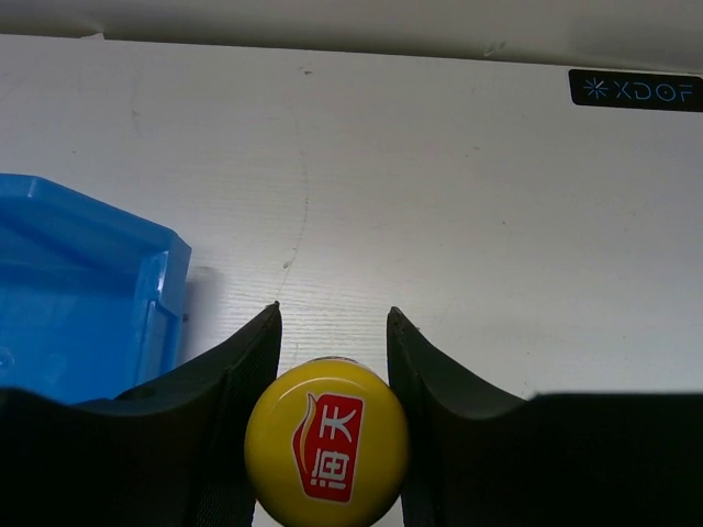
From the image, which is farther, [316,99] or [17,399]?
[316,99]

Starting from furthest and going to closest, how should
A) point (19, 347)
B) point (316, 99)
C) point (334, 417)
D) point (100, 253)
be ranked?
1. point (316, 99)
2. point (19, 347)
3. point (100, 253)
4. point (334, 417)

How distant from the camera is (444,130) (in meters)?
0.322

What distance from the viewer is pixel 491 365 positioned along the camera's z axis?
0.274 m

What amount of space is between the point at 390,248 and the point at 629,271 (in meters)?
0.167

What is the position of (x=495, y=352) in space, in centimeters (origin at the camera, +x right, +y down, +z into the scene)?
(9.3, 5.3, 27.6)

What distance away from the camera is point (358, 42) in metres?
0.351

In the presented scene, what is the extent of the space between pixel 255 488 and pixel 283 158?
26.2 centimetres

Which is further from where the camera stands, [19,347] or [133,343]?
[19,347]

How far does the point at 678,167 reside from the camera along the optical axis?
320 mm

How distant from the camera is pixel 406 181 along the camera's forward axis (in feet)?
1.014

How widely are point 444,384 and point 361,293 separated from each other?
20.2 cm

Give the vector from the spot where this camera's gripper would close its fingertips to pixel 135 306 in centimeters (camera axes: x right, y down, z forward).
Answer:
(-10.6, 0.3, 7.2)

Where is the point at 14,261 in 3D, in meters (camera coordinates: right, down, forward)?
(-0.215, -0.005, 0.271)

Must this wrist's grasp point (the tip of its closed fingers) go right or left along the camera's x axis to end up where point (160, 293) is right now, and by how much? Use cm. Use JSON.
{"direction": "left", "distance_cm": 9.4}

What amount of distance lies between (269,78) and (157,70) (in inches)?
3.43

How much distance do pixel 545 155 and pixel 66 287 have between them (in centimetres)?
34.6

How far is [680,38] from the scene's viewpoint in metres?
0.330

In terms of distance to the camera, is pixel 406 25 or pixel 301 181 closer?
pixel 301 181

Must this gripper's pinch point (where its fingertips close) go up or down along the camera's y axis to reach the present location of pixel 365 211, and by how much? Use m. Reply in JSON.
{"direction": "up", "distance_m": 0.058}

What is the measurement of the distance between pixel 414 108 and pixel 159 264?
217mm

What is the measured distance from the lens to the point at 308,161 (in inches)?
12.26

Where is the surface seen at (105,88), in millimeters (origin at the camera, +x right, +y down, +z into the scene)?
(-187, -138, 324)

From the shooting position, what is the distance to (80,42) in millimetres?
335

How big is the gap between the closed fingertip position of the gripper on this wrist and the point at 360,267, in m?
0.142

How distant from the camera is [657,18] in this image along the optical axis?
0.314 m

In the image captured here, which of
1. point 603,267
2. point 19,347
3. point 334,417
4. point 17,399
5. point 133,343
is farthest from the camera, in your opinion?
point 603,267
